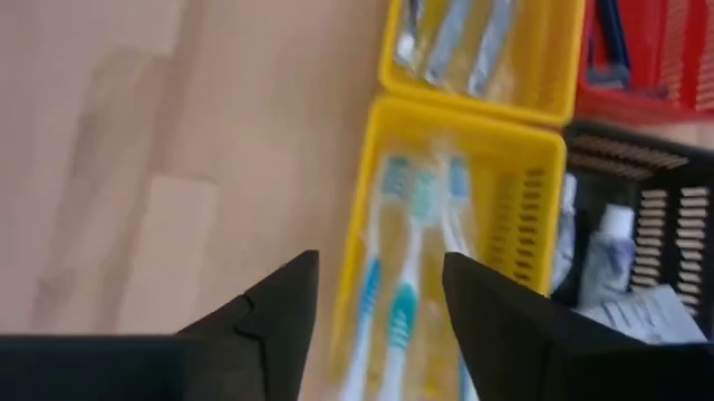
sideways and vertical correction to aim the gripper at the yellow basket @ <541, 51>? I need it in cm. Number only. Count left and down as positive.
(-11.1, -6.6)
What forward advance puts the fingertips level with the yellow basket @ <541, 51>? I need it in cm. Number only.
15.9
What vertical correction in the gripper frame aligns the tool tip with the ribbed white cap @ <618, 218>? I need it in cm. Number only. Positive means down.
3.8
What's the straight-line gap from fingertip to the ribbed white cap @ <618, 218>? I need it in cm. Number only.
21.0
